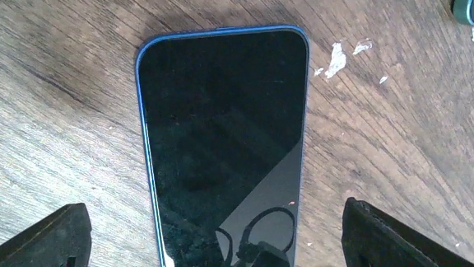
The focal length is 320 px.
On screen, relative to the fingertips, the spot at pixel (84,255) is lower.
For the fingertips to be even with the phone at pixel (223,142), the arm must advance 4.4 cm.
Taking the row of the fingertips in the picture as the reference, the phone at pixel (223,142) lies above it.
